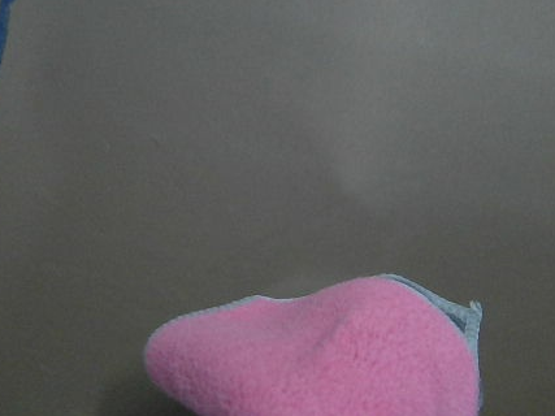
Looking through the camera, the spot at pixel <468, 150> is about 36 centimetres away.
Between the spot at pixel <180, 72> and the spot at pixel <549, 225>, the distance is 24 centimetres.
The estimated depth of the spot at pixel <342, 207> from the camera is 36 centimetres.
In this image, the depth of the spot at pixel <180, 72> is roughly 36 centimetres.
